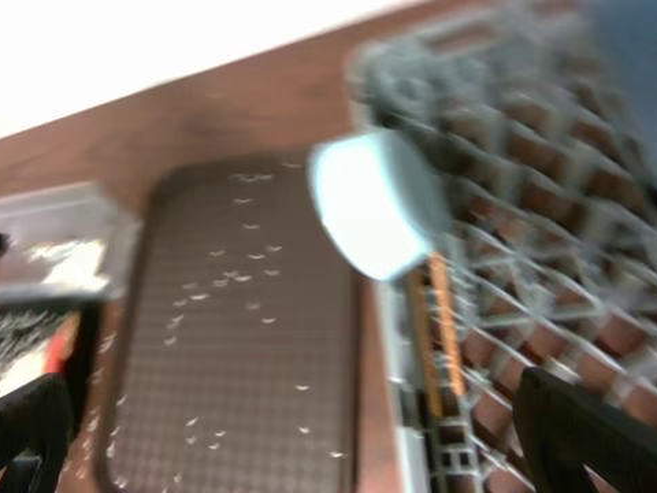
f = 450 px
Prompt: What depth would a depth sensor at the camera report for the point at (174, 404), in centimeters? A rough figure will do. Digits only.
Response: 48

Prompt: What's the z-distance of the point at (268, 345) from the camera, in centimeters? A rough figure will do. Digits only.
Response: 47

Prompt: quick q: the point at (593, 382) under 50cm from the cam? Answer yes or no.
Response: yes

Prompt: Can you tell how far the point at (565, 155) is from the camera, in centimeters? A rough figure will do. Digits only.
Response: 43

Prompt: The point at (593, 382) from the point at (565, 155), distance, in centimeters? A rough figure will do. Digits only.
Response: 20

Prompt: State how much farther from the camera the point at (40, 92) is than the point at (486, 173). [centimeters] A rough figure will do. Digits only.
Response: 26

Prompt: distance camera the point at (446, 291)
[centimeters] A rough figure will do. Digits only.
Response: 42

Prompt: In the actual world, the point at (40, 92) is how far from the point at (446, 291), in centimeters? A rough figure will do. Digits only.
Response: 73

